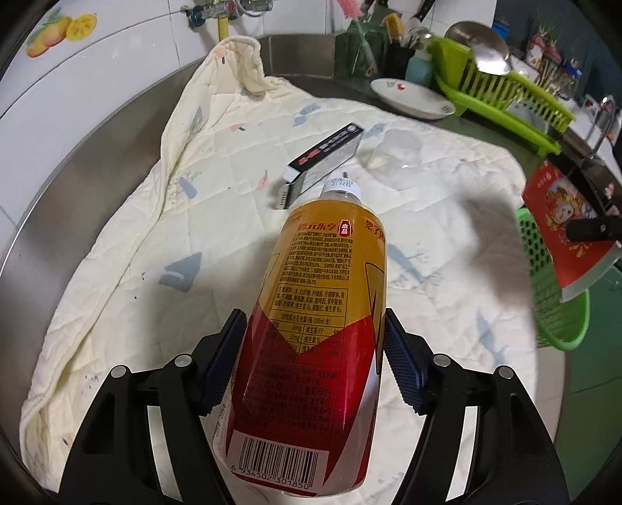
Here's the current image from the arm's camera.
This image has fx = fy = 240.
what is the distance from camera to the spot at (201, 309) minus the distance to the spot at (289, 260) about 6.2 cm
whats closer to the camera the spot at (304, 325) or the quilted cream cloth at (116, 272) the spot at (304, 325)
camera to the spot at (249, 366) distance pls about 8.9 cm
How far off is the spot at (463, 120) from whoever took this picture? about 41.3 cm
Which of the spot at (425, 369) and the spot at (416, 157) is the camera farther from? the spot at (416, 157)
In the actual world, the spot at (304, 325) is how far from the quilted cream cloth at (116, 272)? about 21.7 cm
